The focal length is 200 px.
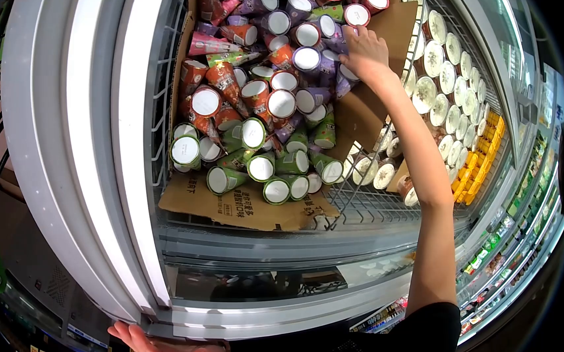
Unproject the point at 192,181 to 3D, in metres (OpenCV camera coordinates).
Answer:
(-0.202, 0.014, 0.428)

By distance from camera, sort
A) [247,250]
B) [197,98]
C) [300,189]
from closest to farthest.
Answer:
[197,98] → [247,250] → [300,189]

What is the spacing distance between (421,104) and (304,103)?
321mm

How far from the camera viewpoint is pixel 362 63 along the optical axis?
25.3cm

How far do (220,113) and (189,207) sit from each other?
0.639 ft

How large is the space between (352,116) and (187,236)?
0.430m

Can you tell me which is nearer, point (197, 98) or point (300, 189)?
point (197, 98)

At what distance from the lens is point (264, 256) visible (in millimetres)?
385

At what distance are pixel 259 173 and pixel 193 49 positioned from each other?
0.308m

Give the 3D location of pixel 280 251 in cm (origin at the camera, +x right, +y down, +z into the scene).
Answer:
(-0.2, 15.6, 39.9)

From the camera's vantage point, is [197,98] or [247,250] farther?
[247,250]

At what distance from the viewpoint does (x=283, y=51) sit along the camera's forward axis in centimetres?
36.5

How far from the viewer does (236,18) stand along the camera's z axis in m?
0.380

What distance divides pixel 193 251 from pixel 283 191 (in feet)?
0.738

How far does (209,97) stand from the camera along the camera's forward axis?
340mm

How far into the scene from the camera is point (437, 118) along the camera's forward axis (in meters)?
0.451

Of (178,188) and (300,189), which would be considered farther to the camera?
(300,189)

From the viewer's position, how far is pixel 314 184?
0.517 m

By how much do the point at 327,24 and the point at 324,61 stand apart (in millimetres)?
97

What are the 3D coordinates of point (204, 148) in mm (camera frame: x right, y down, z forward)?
(-171, -60, 423)

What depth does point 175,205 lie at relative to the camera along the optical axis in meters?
0.325

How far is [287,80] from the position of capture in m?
0.397

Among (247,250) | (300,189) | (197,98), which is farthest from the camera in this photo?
(300,189)
